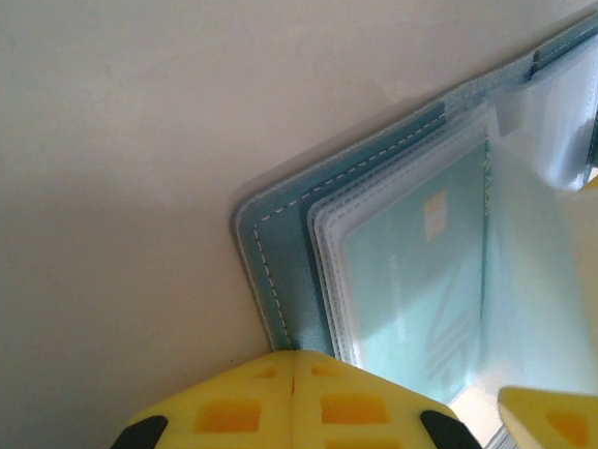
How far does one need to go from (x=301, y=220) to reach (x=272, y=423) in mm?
35

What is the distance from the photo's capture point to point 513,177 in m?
0.10

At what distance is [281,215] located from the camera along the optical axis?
0.07m

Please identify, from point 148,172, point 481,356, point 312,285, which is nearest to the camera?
point 148,172

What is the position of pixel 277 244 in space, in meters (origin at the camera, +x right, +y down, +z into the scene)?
(-0.004, 0.004, 0.077)

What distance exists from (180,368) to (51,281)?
2.9 centimetres

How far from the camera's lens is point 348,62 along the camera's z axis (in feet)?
0.25

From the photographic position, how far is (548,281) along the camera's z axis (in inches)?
4.23

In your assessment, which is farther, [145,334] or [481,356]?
[481,356]

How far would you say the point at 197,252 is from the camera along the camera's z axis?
6.9 centimetres

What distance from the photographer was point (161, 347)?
0.07 m

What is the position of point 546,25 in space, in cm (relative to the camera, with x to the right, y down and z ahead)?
(7.3, -5.9, 12.1)

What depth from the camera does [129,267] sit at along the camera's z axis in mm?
62

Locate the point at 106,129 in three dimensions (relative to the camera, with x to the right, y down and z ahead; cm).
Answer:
(-2.6, -1.3, 5.3)

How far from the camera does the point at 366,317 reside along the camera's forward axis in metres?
0.09

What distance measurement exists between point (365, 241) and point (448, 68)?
0.05 m

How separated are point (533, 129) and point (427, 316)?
0.205ft

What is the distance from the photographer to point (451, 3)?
9.0 cm

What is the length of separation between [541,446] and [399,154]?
0.06 metres

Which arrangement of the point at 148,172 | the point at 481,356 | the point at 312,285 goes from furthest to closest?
the point at 481,356 → the point at 312,285 → the point at 148,172

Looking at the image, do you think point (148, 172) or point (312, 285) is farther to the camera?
point (312, 285)

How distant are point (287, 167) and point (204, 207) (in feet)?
0.06

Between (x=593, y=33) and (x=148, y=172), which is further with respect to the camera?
(x=593, y=33)
